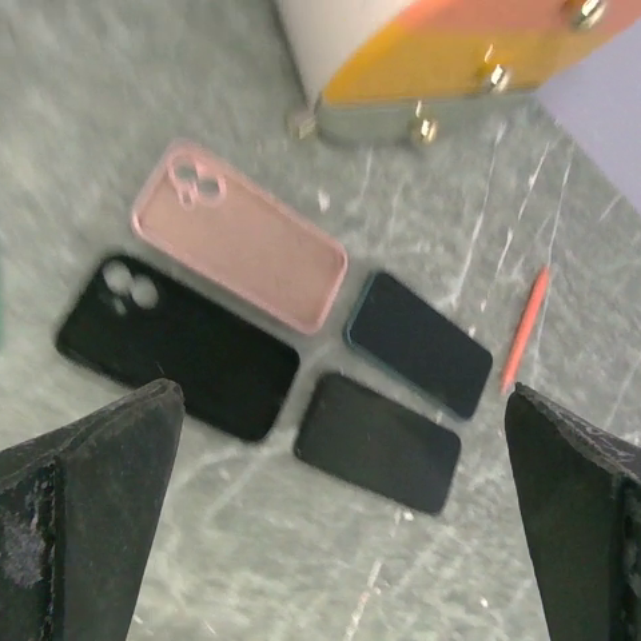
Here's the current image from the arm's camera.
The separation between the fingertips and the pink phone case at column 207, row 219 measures 28.8 cm.
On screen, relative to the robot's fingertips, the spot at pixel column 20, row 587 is lower.
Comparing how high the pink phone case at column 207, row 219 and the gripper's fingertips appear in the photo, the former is higher.
